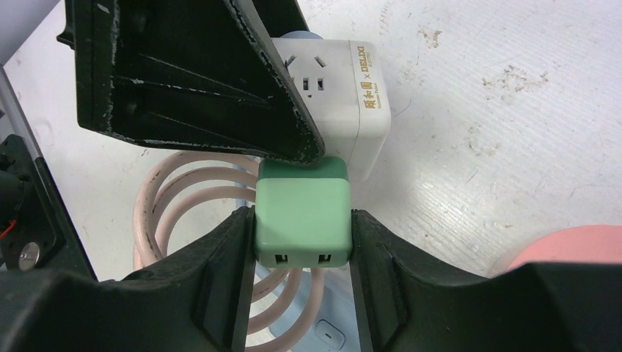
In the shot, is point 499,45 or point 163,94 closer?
point 163,94

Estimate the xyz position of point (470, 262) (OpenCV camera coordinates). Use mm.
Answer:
(98, 52, 191)

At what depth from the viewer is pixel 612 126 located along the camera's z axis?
185 millimetres

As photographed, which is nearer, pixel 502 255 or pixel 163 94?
pixel 163 94

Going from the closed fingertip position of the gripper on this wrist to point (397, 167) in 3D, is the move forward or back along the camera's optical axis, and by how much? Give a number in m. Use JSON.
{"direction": "forward", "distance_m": 0.075}

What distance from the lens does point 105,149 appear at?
345mm

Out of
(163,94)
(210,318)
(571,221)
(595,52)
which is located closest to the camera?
(210,318)

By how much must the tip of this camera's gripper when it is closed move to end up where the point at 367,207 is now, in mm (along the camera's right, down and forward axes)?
(44, 4, 75)

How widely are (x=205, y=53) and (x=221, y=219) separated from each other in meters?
0.186

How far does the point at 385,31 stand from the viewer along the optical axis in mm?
260

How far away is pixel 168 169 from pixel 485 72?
21.7 cm

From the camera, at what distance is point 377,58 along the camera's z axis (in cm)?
14.7

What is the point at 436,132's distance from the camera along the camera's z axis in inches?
8.72

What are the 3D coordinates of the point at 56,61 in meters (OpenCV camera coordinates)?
(-0.350, -0.159, 0.437)

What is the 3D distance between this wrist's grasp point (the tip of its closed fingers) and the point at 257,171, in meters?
0.044

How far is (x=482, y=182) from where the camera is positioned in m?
0.202

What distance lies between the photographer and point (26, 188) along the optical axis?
0.352 m

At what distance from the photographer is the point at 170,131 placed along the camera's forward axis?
0.113 metres

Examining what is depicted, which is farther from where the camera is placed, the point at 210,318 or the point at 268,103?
the point at 268,103

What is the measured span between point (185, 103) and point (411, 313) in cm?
9.5

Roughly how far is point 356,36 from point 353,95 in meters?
0.159

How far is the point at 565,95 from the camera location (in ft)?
0.652

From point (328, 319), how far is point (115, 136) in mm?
152

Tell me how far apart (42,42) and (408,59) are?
53.3cm

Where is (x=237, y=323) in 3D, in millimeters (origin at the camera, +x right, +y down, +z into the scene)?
(-23, 49, 104)

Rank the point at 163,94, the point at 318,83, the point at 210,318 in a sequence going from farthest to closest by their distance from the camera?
1. the point at 318,83
2. the point at 163,94
3. the point at 210,318

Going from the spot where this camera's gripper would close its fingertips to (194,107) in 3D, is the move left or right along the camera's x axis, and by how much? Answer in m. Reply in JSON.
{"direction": "left", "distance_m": 0.037}
